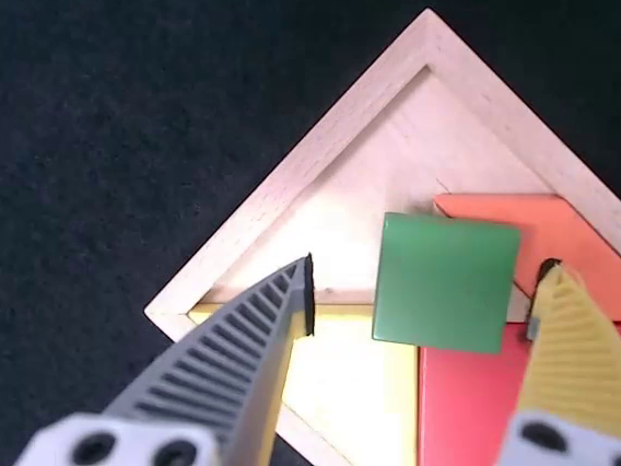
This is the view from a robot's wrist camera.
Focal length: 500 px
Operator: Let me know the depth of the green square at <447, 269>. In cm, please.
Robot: 12.8cm
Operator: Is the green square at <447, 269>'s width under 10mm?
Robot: No
